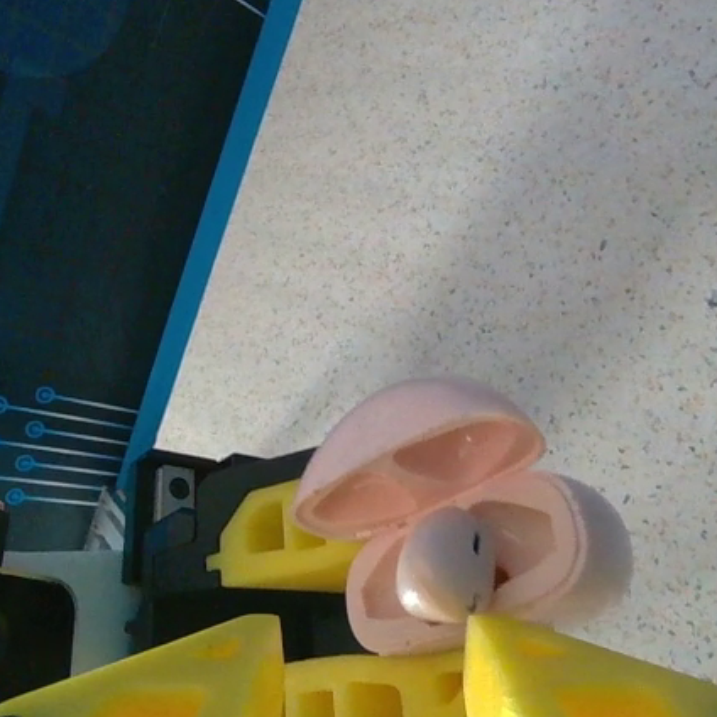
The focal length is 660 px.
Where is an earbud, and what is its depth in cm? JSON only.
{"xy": [445, 584], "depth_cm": 9.4}
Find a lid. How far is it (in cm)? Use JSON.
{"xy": [421, 443], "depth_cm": 10.1}
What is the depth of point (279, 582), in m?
0.13
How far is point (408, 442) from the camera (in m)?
0.10
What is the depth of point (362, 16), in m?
0.52
